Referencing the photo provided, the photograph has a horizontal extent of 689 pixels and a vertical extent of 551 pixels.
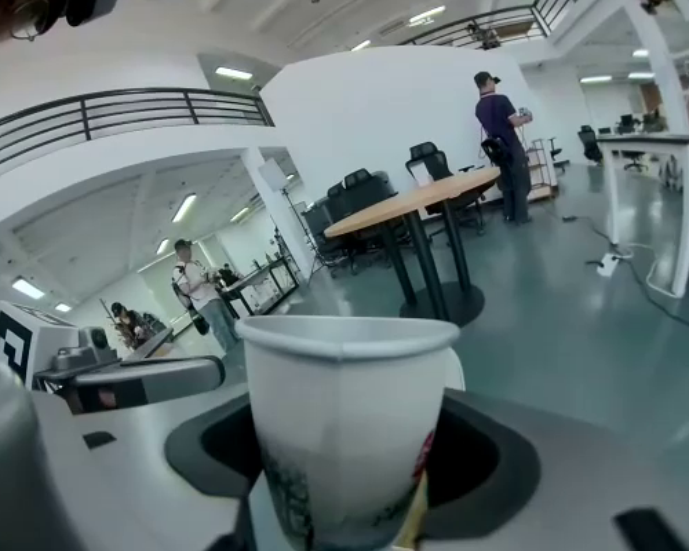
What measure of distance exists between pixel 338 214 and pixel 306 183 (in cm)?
130.6

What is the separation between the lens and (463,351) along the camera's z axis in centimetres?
89.4

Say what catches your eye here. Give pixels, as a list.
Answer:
- cup (341, 434)

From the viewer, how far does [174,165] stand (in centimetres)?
239.2

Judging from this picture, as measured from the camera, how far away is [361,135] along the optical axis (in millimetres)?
2838

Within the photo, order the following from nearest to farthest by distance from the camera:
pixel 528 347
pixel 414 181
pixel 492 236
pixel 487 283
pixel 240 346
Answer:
1. pixel 528 347
2. pixel 487 283
3. pixel 492 236
4. pixel 240 346
5. pixel 414 181

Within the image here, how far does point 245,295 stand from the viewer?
286.2cm

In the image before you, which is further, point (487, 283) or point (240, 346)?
point (240, 346)

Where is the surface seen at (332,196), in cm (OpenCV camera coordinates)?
(-16.1, -109.3, 277.9)

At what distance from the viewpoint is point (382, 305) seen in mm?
1639

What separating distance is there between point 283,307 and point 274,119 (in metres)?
3.438

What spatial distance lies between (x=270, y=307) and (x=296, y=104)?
3407 mm

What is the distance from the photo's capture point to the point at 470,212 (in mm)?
2483

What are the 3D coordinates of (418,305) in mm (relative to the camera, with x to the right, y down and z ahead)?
(517, 205, 1401)

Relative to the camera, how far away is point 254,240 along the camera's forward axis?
6.273 meters

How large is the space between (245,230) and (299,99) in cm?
433.5

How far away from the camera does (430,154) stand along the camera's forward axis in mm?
2149

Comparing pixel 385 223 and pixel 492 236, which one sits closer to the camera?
pixel 385 223
